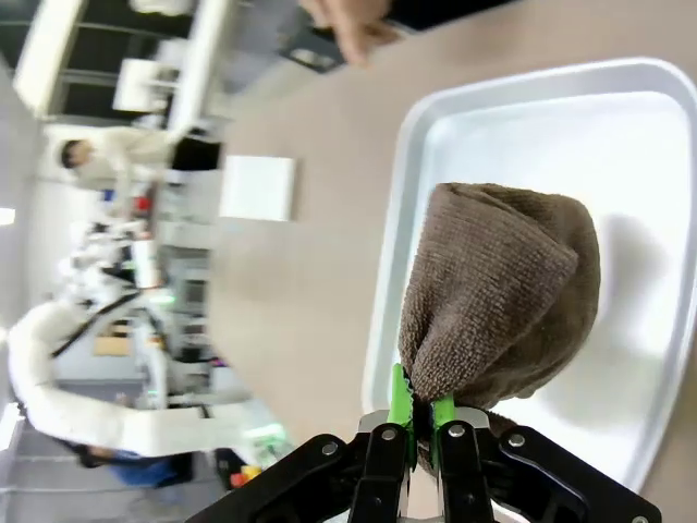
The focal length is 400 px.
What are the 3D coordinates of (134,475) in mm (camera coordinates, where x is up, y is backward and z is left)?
(-1700, -2726, 1749)

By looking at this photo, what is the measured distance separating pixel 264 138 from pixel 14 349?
77.6 cm

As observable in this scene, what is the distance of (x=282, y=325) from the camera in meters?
0.650

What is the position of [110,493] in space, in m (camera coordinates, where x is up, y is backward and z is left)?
(-2.074, -2.895, 2.190)

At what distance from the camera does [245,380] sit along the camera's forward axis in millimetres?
788

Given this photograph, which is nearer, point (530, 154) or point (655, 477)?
point (655, 477)

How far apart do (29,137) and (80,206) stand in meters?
1.330

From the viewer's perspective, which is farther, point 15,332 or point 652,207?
point 15,332

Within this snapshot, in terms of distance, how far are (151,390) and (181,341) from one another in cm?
54.7

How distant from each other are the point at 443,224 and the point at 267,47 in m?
3.470

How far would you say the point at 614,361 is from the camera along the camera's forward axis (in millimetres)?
229

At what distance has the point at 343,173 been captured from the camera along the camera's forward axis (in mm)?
527

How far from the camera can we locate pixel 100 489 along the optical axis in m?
2.901

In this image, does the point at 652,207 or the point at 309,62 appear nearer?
the point at 652,207

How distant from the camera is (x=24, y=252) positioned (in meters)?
4.264

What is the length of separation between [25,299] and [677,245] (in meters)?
6.292

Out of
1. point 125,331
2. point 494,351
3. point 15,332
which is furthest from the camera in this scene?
point 125,331

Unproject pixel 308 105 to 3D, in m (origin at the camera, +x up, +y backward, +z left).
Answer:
(0.283, -0.627, 0.057)

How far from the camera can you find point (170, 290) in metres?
2.193

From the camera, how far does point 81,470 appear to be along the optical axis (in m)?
3.088

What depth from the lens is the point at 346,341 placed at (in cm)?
49.8

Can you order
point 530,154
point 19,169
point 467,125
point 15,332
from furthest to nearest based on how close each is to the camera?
1. point 19,169
2. point 15,332
3. point 467,125
4. point 530,154

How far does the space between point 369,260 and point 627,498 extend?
41.4 cm
